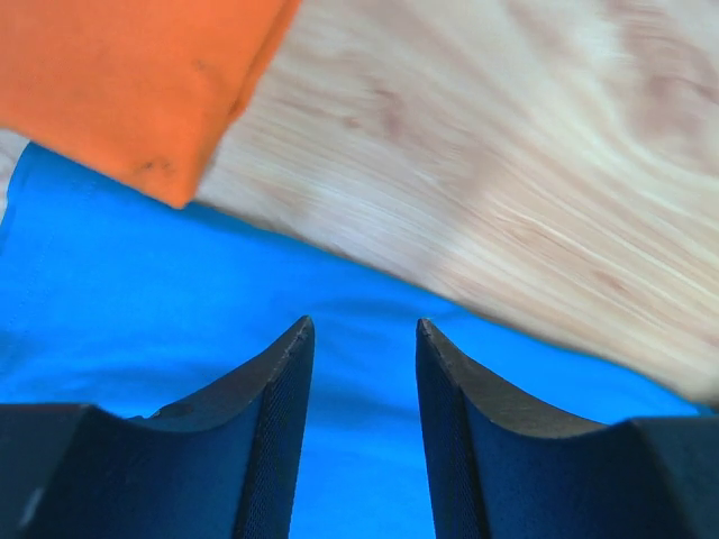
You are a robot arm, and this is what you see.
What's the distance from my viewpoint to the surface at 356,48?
0.19 meters
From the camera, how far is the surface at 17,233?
0.18 meters
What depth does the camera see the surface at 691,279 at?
0.30 meters
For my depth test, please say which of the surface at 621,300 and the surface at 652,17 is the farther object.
the surface at 621,300
